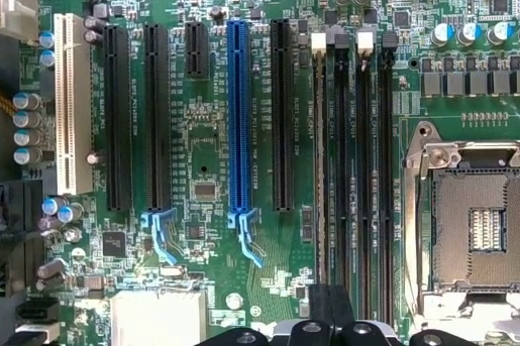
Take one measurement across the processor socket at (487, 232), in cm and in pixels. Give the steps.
Real size: about 8.9 cm
Edges: (486, 140), (489, 334)
Size in the image = sqrt((489 - 486)^2 + (334 - 140)^2) = 194 px
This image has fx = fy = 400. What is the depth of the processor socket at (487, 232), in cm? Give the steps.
Depth = focal length * real size / size in the image = 400 * 8.9 / 194 = 18.4 cm
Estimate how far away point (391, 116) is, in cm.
18.8
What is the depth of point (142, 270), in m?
0.20
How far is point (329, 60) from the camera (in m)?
0.19
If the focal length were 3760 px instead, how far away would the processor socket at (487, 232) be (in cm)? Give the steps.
Depth = focal length * real size / size in the image = 3760 * 8.9 / 194 = 172.5 cm
